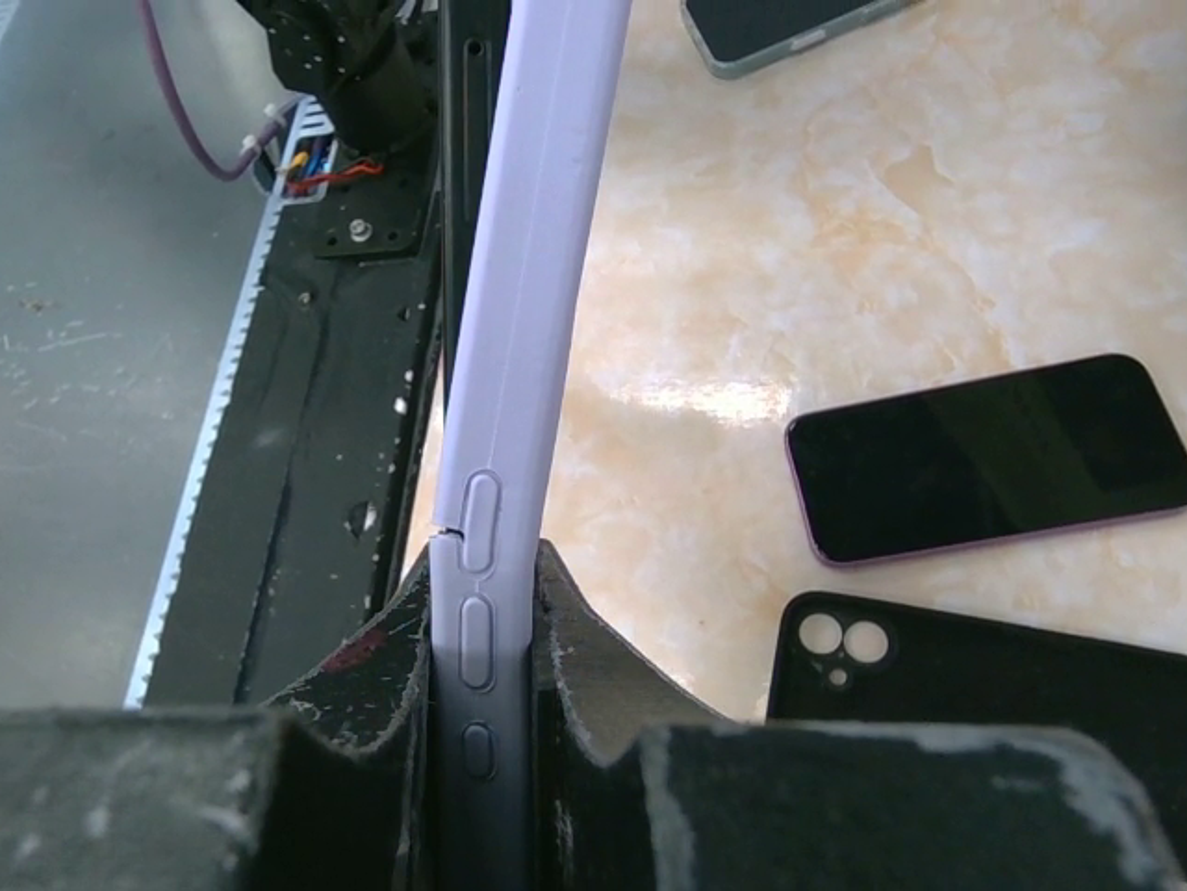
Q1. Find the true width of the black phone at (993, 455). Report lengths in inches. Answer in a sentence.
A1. The real width of the black phone at (993, 455) is roughly 2.7 inches.

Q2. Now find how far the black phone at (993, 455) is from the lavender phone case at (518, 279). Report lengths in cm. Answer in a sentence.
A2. The straight-line distance between the lavender phone case at (518, 279) and the black phone at (993, 455) is 31.9 centimetres.

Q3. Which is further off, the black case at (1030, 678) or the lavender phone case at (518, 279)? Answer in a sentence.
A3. Looking at the black case at (1030, 678) and the lavender phone case at (518, 279), the one further back is the black case.

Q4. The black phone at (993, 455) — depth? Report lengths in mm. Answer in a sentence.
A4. The estimated depth of the black phone at (993, 455) from the camera is 332 millimetres.

